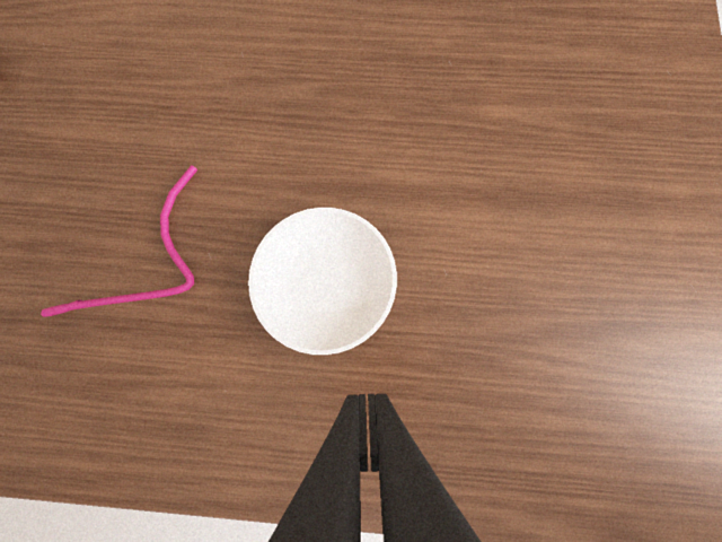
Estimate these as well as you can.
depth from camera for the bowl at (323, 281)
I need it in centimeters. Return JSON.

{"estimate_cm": 24}

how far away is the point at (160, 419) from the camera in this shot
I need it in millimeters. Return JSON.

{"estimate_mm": 231}

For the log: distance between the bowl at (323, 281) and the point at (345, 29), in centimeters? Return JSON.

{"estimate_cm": 25}

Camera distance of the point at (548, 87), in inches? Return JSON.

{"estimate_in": 11}

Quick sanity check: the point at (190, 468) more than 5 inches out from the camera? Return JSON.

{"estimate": true}

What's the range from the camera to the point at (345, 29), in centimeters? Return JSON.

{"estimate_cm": 29}

